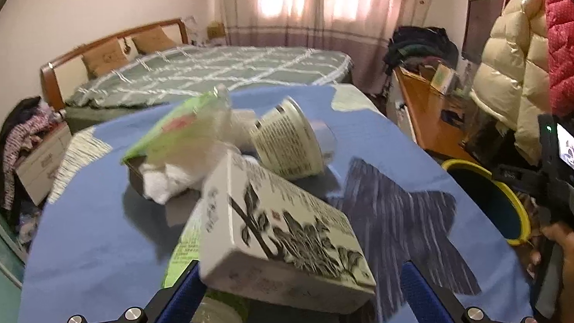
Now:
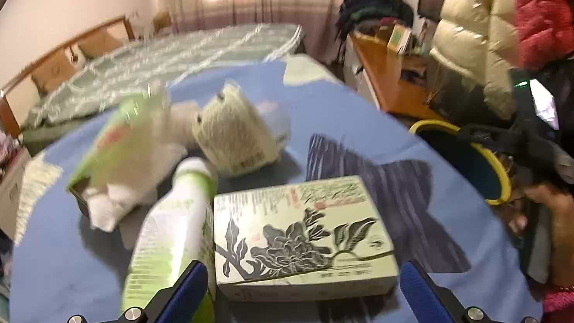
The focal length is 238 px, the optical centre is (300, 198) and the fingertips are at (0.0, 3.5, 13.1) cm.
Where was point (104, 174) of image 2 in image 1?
[161, 155]
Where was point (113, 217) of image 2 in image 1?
[167, 192]
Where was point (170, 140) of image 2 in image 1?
[226, 138]
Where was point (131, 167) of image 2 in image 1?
[188, 153]
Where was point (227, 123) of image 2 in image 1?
[284, 133]
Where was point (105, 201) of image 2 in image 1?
[161, 177]
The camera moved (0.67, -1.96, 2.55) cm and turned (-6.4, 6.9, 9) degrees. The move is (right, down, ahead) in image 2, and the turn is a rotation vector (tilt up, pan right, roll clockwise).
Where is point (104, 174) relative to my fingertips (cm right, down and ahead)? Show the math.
Match in image 1: (161, 155)
Lens distortion: too large to triangulate
Depth ≈ 15.5 cm
Right of the camera ≈ -17.3 cm
Down from the camera ≈ -2.1 cm
From the fingertips = (right, down, depth) - fingertips = (-17.3, -2.1, 15.5) - (0.0, 3.5, 13.1) = (-17.3, -5.6, 2.4) cm
If I closed now, would that point be between the fingertips? no
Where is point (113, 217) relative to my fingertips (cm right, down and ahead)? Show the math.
Match in image 1: (167, 192)
Lens distortion: too large to triangulate
Depth ≈ 13.9 cm
Right of the camera ≈ -14.2 cm
Down from the camera ≈ 1.4 cm
From the fingertips = (right, down, depth) - fingertips = (-14.2, 1.4, 13.9) - (0.0, 3.5, 13.1) = (-14.2, -2.1, 0.8) cm
If I closed now, would that point be between the fingertips? no
